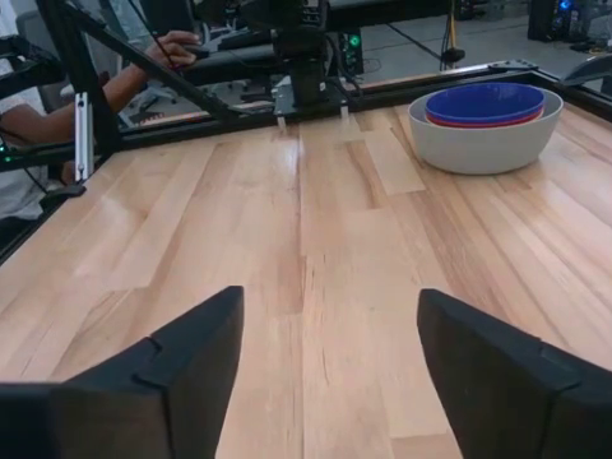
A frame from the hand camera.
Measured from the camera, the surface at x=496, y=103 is 0.492 meters away.
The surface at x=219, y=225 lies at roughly 0.442 meters from the camera.
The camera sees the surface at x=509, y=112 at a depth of 0.481 meters.
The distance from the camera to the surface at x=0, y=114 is 0.729 meters.
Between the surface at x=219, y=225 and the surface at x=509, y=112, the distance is 0.355 meters.
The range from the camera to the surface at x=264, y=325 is 0.305 meters.
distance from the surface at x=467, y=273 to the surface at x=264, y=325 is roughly 0.161 meters
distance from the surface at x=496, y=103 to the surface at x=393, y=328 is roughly 0.342 meters
